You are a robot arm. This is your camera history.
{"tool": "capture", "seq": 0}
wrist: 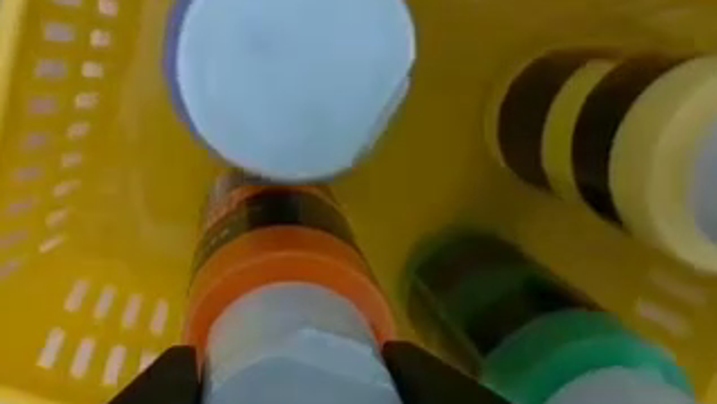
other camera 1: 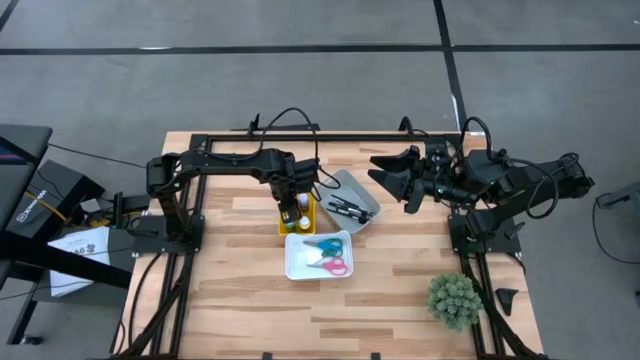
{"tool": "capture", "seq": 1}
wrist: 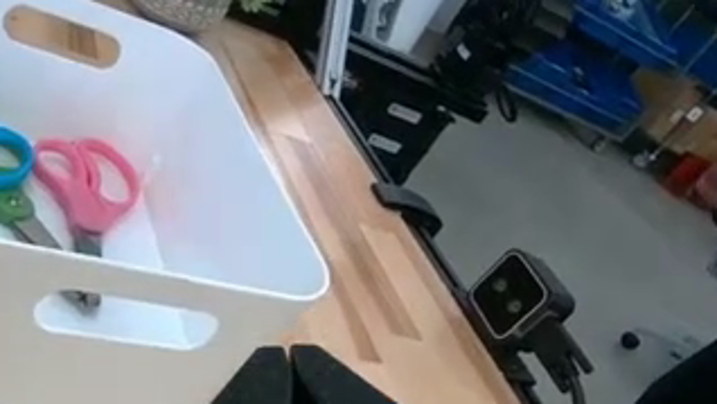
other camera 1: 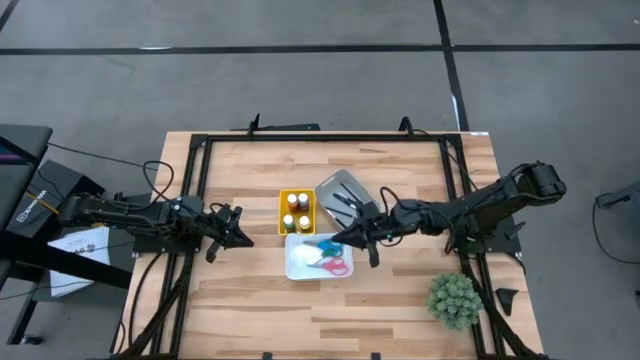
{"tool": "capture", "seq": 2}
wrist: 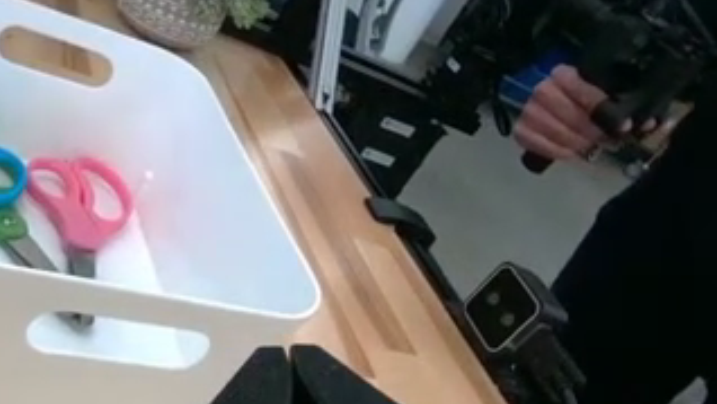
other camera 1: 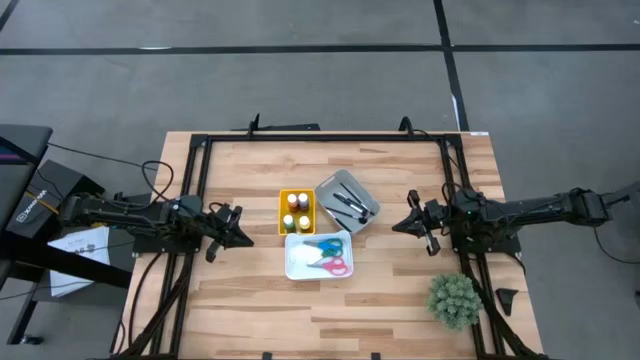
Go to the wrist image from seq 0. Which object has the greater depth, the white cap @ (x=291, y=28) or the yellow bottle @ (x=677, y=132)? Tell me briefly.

The yellow bottle, it's more distant.

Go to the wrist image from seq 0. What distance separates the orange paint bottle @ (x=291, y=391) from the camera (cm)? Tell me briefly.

Roughly 8.4 centimeters.

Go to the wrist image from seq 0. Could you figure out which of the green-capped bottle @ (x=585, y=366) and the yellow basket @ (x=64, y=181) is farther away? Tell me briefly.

The yellow basket, by depth.

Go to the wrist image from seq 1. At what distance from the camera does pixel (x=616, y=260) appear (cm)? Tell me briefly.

Maybe 382.9 centimeters.

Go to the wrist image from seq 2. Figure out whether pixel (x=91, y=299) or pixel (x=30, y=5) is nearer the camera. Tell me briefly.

Pixel (x=91, y=299), by the look of it.

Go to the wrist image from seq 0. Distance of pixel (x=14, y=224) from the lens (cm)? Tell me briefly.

Looks like 13.9 centimeters.

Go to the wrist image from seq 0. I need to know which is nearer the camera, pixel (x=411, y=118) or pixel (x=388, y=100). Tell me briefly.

Pixel (x=388, y=100) is nearer the lens.

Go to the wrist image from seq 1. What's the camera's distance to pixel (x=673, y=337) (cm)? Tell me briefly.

The camera is 336.7 centimeters from pixel (x=673, y=337).

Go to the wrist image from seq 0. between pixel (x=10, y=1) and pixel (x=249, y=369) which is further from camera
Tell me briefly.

Pixel (x=10, y=1) is further away.

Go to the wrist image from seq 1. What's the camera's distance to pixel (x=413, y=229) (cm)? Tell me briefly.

Depth: 55.8 centimeters.

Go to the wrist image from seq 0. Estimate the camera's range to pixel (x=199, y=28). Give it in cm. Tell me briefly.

Close to 8.1 centimeters.

